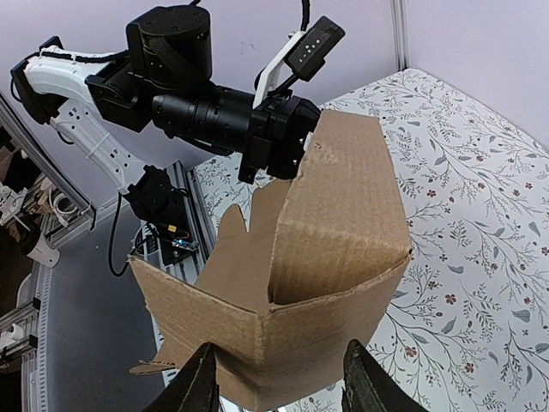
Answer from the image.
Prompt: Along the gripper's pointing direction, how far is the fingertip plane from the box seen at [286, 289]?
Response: 2.1 centimetres from the fingertips.

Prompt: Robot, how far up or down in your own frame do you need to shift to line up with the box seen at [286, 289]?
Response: Around 1.3 centimetres up, I think.

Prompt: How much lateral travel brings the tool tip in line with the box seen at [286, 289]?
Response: For the box seen at [286, 289]: 0.3 centimetres to the right.

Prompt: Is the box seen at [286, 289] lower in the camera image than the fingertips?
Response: No.

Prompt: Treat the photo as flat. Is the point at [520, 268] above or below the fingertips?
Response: In the photo, the point at [520, 268] is above the fingertips.

